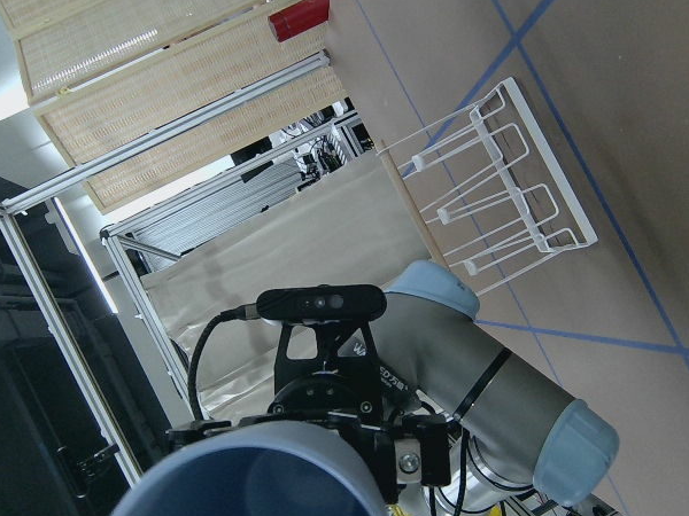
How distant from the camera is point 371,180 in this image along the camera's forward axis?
75.74 inches

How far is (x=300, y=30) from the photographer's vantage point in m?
1.266

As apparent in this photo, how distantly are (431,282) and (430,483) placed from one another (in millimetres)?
243

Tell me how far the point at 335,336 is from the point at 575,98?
38.4 cm

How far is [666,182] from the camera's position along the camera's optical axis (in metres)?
0.495

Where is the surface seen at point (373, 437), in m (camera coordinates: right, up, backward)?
(0.014, -0.086, -0.253)

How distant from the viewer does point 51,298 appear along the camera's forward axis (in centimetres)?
127.3

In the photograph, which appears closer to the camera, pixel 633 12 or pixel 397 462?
pixel 397 462

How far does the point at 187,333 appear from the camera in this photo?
185.0cm

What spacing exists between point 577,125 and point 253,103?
1394 mm

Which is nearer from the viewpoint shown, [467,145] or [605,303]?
[605,303]

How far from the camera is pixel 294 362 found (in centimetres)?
37.6

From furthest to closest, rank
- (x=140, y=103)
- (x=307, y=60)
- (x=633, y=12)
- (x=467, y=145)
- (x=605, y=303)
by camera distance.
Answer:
(x=140, y=103), (x=307, y=60), (x=467, y=145), (x=605, y=303), (x=633, y=12)

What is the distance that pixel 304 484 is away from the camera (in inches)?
9.16

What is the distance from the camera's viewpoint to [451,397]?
43.7 centimetres

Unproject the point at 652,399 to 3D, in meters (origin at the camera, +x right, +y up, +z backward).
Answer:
(0.412, -0.190, -0.706)

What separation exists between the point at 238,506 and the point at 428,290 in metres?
0.295

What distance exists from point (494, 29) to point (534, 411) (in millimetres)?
452

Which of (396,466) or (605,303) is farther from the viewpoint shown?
(605,303)

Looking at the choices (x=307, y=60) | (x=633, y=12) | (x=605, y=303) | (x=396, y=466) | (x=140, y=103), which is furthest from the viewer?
(x=140, y=103)

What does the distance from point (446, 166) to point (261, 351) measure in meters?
1.099

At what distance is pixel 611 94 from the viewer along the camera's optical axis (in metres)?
0.507

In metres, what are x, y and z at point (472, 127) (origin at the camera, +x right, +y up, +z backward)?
(0.196, 0.200, -0.813)
